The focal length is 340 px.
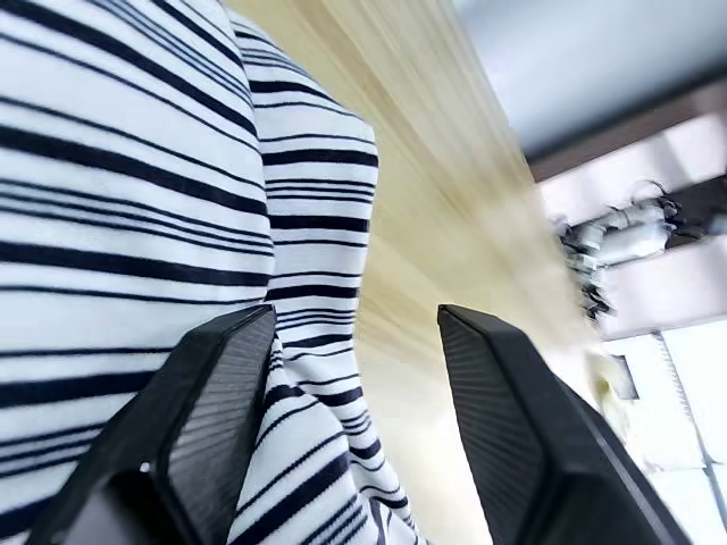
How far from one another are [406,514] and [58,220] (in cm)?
14.5

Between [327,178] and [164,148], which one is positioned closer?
[164,148]

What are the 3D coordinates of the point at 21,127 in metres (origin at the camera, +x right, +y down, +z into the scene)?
(-0.066, -0.032, 0.065)

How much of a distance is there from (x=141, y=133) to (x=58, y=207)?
2.6 cm

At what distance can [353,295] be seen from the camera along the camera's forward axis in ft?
0.44

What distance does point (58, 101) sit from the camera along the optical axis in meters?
0.07

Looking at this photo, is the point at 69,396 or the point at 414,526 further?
the point at 414,526

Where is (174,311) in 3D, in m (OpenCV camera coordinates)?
(-0.045, 0.005, 0.082)

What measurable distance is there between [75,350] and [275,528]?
5.6cm

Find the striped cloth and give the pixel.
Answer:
(138, 169)

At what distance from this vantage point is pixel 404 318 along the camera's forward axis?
0.18m

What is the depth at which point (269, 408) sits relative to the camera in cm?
9.0

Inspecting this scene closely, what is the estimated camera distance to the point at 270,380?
94 mm

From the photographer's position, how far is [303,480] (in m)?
0.08

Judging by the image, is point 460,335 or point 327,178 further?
point 327,178

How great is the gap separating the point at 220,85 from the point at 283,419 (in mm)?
100

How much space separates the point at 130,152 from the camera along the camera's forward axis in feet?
0.26

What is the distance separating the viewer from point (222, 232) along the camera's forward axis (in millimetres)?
97
